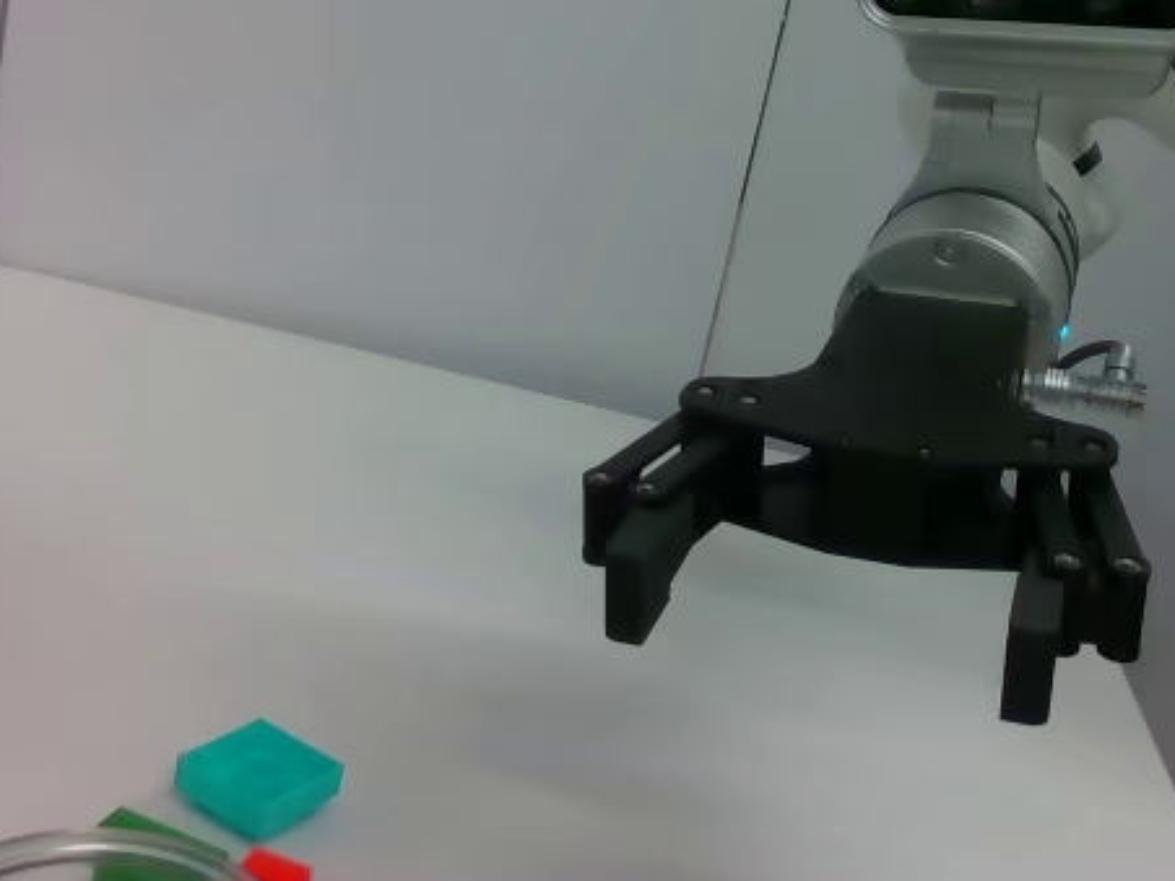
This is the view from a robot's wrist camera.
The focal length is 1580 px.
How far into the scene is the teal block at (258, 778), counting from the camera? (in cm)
Around 42.1 cm
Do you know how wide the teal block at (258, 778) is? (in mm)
Around 36 mm
